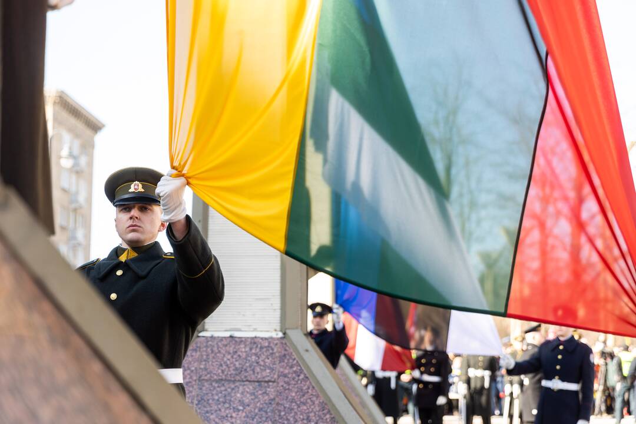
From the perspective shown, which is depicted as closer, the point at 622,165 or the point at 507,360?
the point at 622,165

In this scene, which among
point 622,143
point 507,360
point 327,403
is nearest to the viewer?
point 622,143

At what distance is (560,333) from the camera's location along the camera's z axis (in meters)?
9.09

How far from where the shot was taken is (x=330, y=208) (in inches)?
138

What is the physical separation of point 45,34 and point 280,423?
11.7 feet

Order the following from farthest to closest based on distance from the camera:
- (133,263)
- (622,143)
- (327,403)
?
(327,403) > (622,143) > (133,263)

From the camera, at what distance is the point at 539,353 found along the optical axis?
9484 millimetres

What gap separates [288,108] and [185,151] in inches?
18.2

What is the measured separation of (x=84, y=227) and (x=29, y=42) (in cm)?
6364

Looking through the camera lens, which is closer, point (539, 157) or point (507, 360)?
point (539, 157)

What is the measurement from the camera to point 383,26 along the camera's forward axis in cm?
371

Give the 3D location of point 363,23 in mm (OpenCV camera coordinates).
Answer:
(183, -755, 3697)

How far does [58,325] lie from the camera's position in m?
1.00

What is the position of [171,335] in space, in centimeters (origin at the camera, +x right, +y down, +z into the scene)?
(-50, 43, 316)

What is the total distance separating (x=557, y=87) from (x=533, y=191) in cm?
46

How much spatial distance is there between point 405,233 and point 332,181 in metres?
0.35

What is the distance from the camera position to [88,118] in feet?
201

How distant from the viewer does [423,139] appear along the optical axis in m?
3.67

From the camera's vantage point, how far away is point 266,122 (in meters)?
3.50

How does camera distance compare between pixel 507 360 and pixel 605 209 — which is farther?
pixel 507 360

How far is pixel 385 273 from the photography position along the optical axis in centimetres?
352

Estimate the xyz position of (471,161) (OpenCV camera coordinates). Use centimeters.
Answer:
(62, -20, 370)

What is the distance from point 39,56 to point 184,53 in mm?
1855
